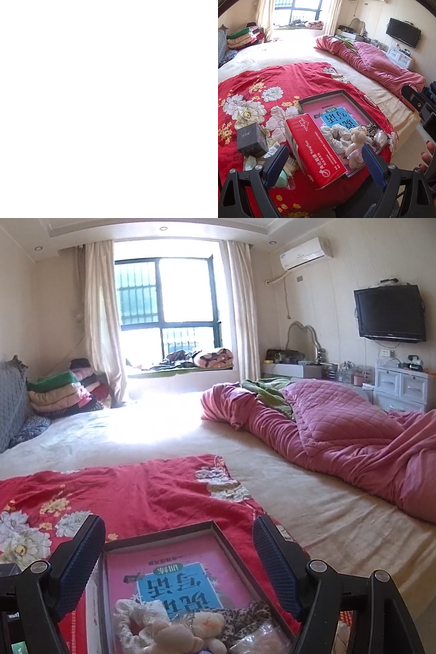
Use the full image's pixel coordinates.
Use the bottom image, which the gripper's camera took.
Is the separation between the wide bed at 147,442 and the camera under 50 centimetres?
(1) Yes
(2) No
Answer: (2) No
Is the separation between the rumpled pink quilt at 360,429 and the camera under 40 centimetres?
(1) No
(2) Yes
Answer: (1) No
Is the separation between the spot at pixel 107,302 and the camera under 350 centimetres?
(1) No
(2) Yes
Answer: (2) Yes
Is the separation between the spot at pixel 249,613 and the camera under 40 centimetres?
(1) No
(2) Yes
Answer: (2) Yes
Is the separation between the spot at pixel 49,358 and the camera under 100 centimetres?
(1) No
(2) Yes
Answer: (1) No
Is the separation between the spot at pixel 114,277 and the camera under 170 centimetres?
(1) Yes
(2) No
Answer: (2) No
